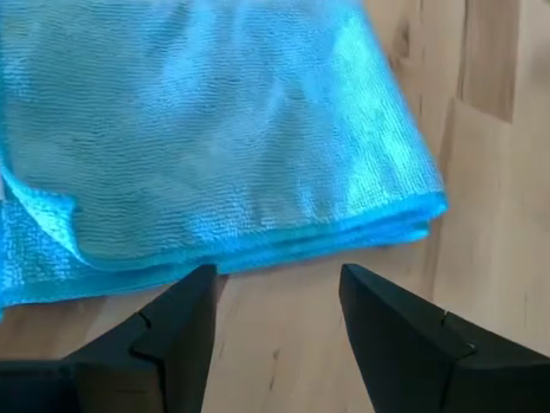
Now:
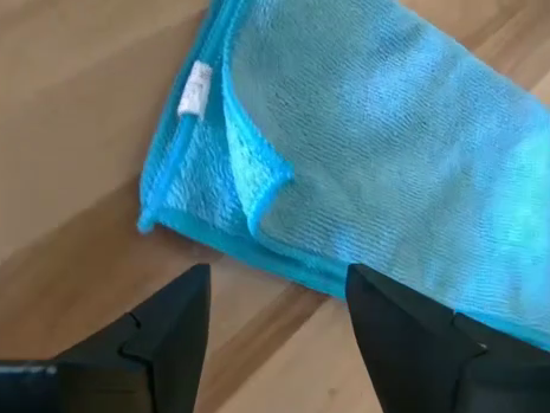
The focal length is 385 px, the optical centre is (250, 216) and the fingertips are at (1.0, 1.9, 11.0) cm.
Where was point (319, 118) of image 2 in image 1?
[129, 135]
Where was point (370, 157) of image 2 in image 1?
[195, 138]
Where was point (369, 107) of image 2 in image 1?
[170, 98]
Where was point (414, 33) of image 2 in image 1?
[181, 14]
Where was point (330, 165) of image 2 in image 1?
[159, 166]
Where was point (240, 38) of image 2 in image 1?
[7, 116]
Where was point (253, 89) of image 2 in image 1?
[45, 149]
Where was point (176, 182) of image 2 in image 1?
[6, 265]
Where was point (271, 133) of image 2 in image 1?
[79, 174]
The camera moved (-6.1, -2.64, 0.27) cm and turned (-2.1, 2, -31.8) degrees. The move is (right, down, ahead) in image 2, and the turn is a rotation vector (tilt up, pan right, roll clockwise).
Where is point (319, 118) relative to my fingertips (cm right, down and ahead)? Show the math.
Match in image 1: (129, 135)
Lens distortion: small
Corrected for the turn = (129, 135) rotated by (2.1, -2, 31.8) degrees = (180, 63)
Parallax in x = 180 − 319 = -139 px
Pixels from centre = 180 − 250 = -70 px
Depth = (focal length × move right − pixels from centre × move ahead) ÷ parallax = (385 × (-6.1) − (-70) × 0.27) ÷ (-139) = (-2348.5 − (-18.9)) ÷ (-139) = -2329.6 ÷ (-139) = 16.8 cm
Right of the camera = (x − centre x) × depth ÷ focal length = (319 − 250) × 16.8 ÷ 385 = 3.0 cm
Down from the camera = (y − centre y) × depth ÷ focal length = (118 − 216) × 16.8 ÷ 385 = -4.3 cm
Offset = (right, down, depth) − fingertips = (3.0, -4.3, 16.8) − (1.0, 1.9, 11.0) = (2.0, -6.2, 5.8) cm
Between the fingers? no
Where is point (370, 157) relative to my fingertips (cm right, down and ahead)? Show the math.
Match in image 1: (195, 138)
Lens distortion: small
Corrected for the turn = (195, 138) rotated by (2.1, -2, 31.8) degrees = (235, 102)
Parallax in x = 235 − 370 = -135 px
Pixels from centre = 235 − 250 = -15 px
Depth = (focal length × move right − pixels from centre × move ahead) ÷ parallax = (385 × (-6.1) − (-15) × 0.27) ÷ (-135) = (-2348.5 − (-4.05)) ÷ (-135) = -2344.45 ÷ (-135) = 17.4 cm
Right of the camera = (x − centre x) × depth ÷ focal length = (370 − 250) × 17.4 ÷ 385 = 5.4 cm
Down from the camera = (y − centre y) × depth ÷ focal length = (157 − 216) × 17.4 ÷ 385 = -2.7 cm
Offset = (right, down, depth) − fingertips = (5.4, -2.7, 17.4) − (1.0, 1.9, 11.0) = (4.4, -4.6, 6.4) cm
Between the fingers? no
